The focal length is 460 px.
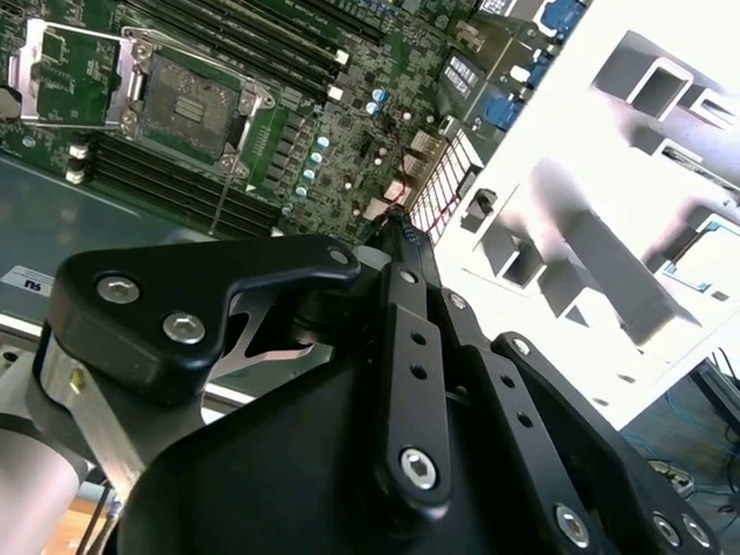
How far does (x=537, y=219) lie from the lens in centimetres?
37.4

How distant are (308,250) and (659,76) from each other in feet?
0.97

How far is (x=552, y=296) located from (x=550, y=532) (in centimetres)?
35.8

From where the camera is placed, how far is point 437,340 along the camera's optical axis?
0.326 feet

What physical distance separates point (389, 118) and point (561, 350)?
0.29 metres

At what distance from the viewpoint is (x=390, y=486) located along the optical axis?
2.40 inches

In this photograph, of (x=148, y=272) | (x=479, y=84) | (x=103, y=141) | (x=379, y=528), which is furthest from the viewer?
(x=103, y=141)

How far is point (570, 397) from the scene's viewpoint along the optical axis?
105mm

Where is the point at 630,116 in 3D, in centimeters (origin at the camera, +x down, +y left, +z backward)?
(-11.4, -19.0, -32.9)

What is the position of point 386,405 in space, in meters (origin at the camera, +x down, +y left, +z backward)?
(0.021, -0.003, -0.074)

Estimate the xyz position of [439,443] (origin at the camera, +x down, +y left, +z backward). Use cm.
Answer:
(2.6, -1.1, -7.1)

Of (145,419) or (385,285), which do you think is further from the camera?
(385,285)

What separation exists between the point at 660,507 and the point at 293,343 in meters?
0.08

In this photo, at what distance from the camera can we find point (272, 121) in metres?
0.32

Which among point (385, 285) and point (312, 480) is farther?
point (385, 285)

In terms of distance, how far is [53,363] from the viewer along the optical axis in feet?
0.26

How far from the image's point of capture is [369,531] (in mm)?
61

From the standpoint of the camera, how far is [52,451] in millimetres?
377

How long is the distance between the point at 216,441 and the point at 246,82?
0.950 ft

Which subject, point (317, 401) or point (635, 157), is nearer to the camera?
point (317, 401)

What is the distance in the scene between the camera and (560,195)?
0.36 metres

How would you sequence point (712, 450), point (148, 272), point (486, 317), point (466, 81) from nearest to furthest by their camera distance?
point (148, 272)
point (466, 81)
point (486, 317)
point (712, 450)

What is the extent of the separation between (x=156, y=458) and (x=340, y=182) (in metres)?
0.30
